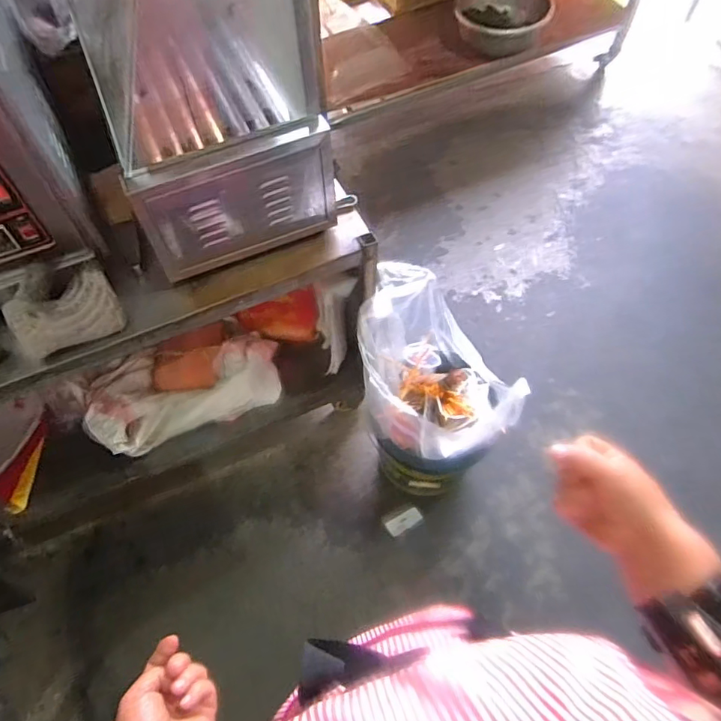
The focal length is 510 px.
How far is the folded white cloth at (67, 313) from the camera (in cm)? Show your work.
Opposite edges: (6, 327), (113, 288)
Physical span: about 19.8 cm
Span in pixels = sqrt((113 - 6)^2 + (327 - 288)^2) = 114 px
Depth = focal length * physical span / span in pixels = 510 * 19.8 / 114 = 88.6 cm
